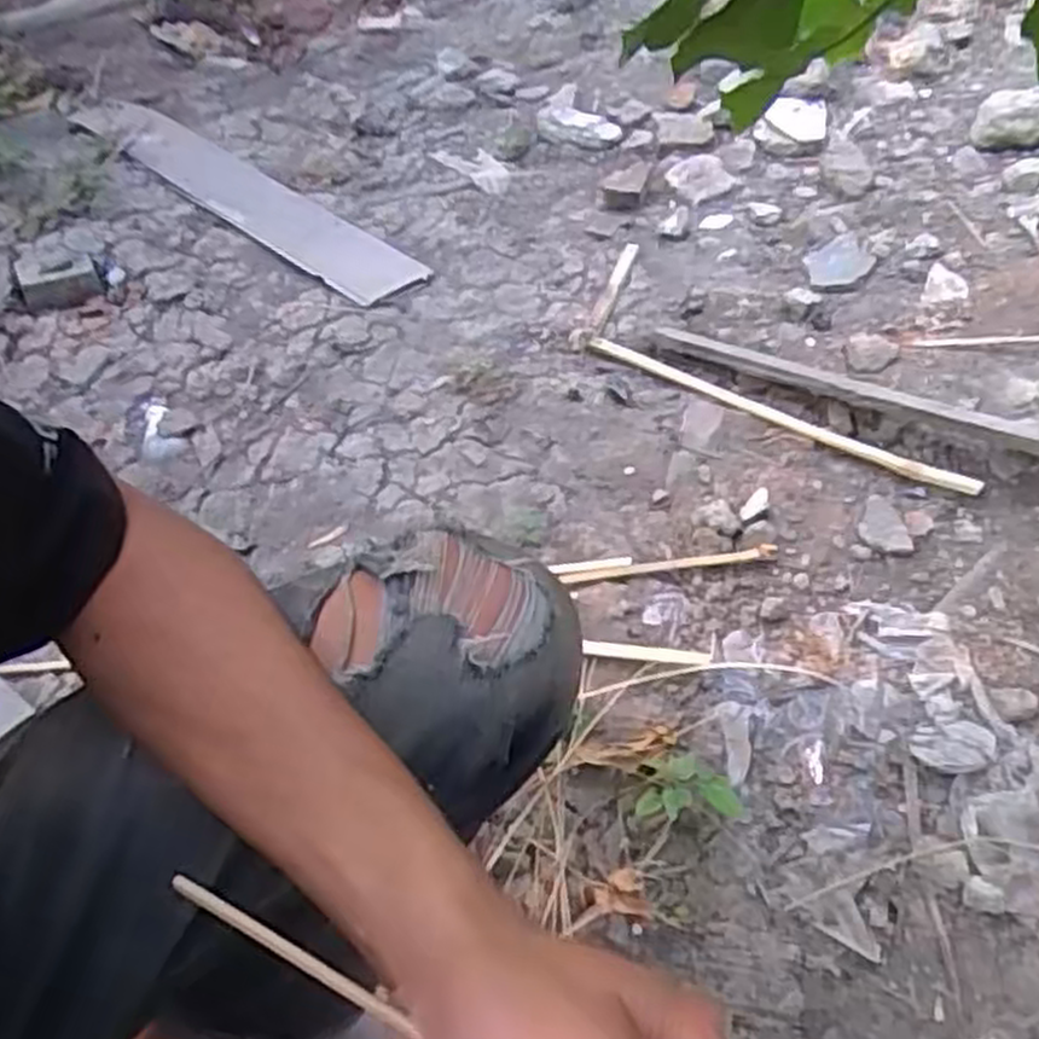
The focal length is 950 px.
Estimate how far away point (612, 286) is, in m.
1.302
